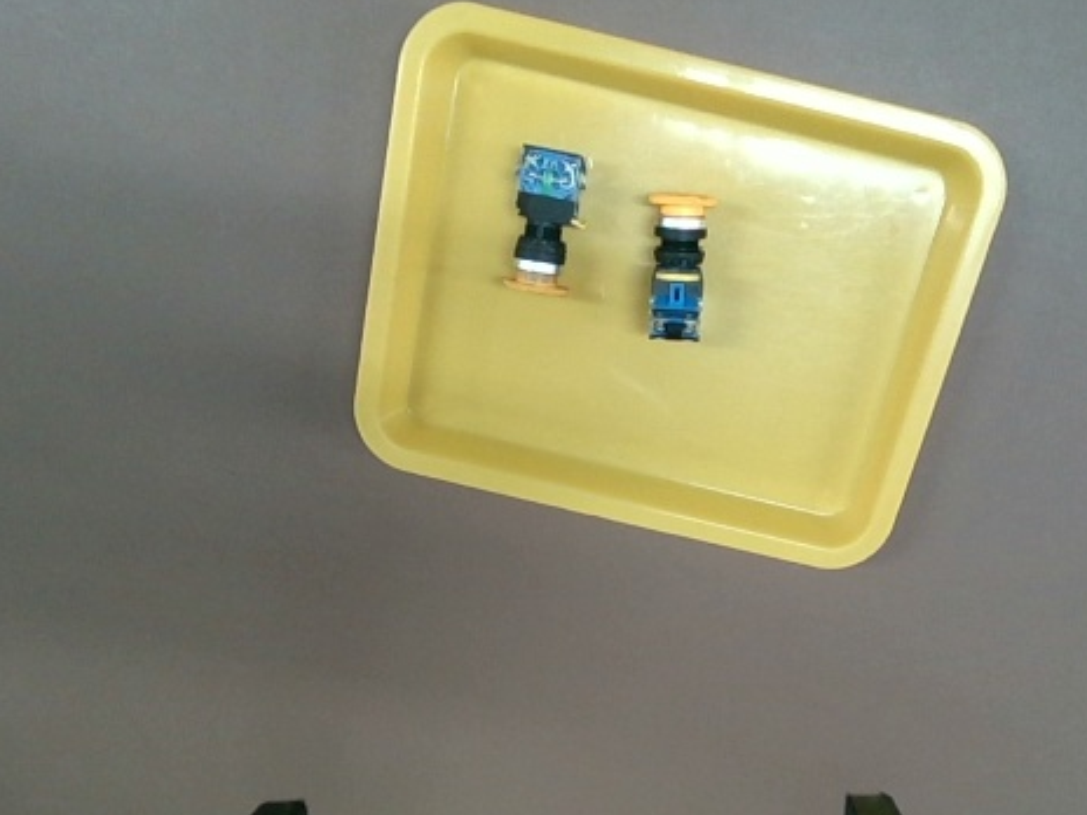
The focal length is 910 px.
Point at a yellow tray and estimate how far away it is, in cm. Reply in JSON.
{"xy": [769, 436], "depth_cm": 56.0}
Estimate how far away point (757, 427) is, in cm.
55.8
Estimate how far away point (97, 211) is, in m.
0.542
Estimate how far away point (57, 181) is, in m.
0.538
